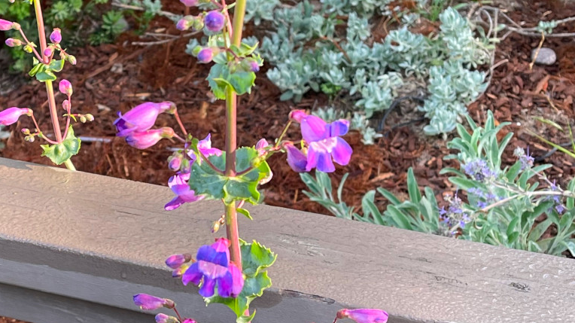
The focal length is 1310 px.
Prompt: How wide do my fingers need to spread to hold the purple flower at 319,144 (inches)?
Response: About 1.1 inches.

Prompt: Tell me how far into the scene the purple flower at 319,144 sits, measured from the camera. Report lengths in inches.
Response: I'd say 22.7 inches.

